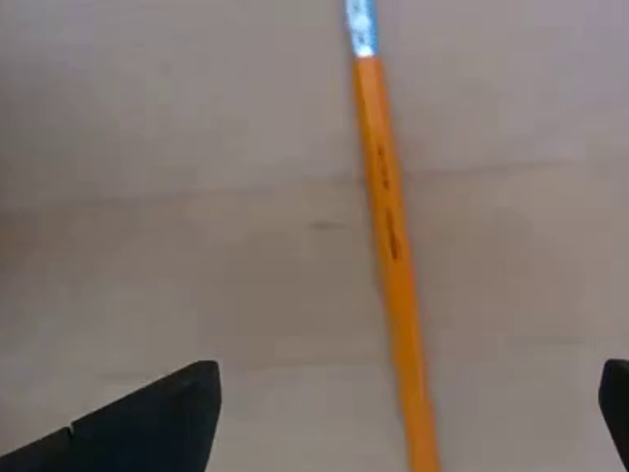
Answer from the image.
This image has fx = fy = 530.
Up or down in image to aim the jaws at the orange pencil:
Up.
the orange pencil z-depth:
12.2 centimetres.
